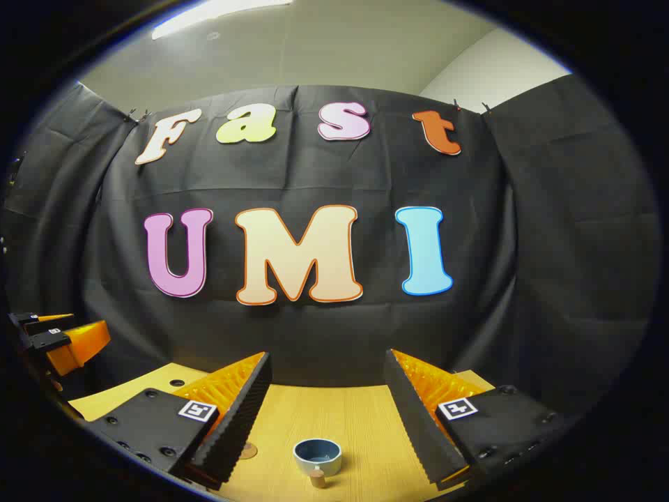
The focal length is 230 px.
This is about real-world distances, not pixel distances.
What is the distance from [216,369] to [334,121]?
3.600ft

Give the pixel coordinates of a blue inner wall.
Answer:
(318, 457)

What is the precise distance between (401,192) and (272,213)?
41.0 cm

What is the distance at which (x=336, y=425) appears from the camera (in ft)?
1.224

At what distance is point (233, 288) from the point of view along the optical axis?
1.983 ft

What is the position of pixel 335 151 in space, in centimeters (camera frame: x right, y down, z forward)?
(0.5, -38.1, 68.8)

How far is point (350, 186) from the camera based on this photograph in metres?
0.665

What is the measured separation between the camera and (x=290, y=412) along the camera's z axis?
16.95 inches

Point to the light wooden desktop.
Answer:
(364, 417)

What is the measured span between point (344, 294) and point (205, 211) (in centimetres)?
50.9

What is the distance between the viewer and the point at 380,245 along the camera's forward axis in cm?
64.1

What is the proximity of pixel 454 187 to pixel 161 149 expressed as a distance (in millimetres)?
1119

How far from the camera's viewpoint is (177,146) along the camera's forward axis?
1.916 ft

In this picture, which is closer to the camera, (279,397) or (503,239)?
(279,397)

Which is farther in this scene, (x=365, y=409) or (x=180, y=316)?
(x=180, y=316)

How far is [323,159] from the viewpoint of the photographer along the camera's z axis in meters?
0.677

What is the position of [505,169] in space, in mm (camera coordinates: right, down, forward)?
(790, -431, 737)

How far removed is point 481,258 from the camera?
0.652m

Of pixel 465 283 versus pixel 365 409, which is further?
pixel 465 283
